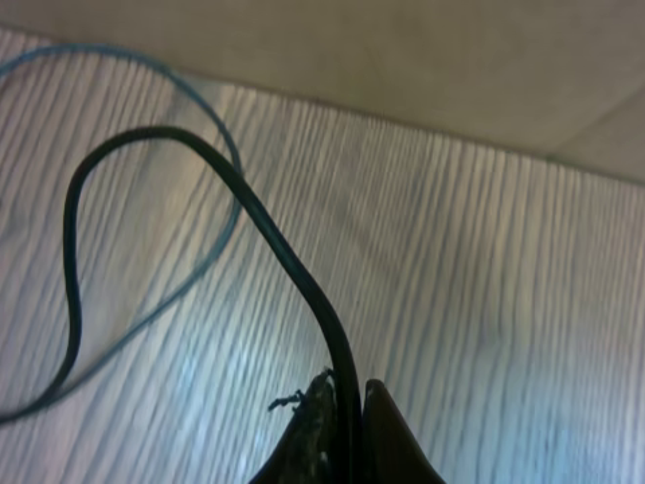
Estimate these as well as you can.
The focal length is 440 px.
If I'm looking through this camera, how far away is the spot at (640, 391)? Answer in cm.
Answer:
24.7 cm.
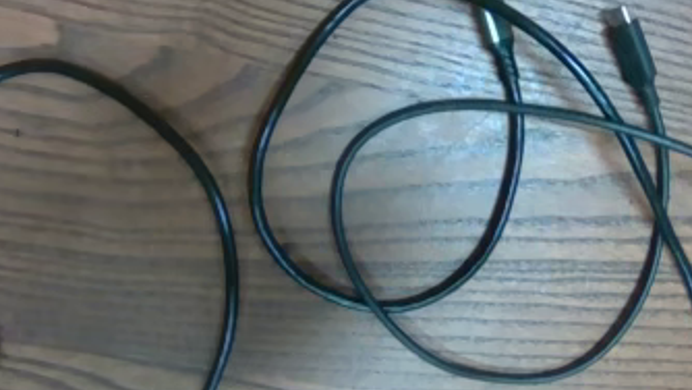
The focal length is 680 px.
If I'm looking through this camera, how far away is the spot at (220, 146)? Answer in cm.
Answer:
26.2 cm.
